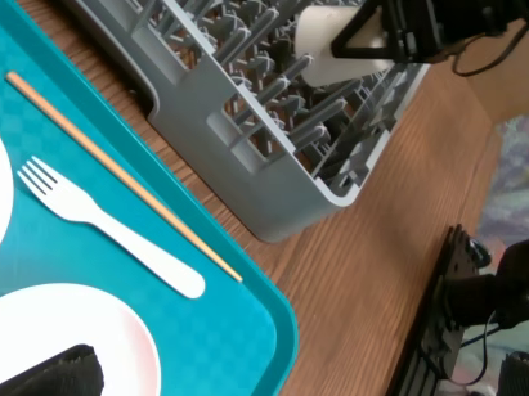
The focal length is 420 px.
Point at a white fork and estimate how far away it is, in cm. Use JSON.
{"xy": [61, 194], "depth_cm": 29.9}
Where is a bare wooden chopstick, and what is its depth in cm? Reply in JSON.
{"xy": [12, 76], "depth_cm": 30.0}
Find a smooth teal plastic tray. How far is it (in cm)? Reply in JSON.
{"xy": [224, 334], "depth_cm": 36.0}
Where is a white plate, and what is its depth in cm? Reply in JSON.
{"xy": [49, 316], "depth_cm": 24.5}
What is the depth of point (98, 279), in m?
0.305
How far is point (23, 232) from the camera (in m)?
0.282
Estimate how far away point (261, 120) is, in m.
0.324
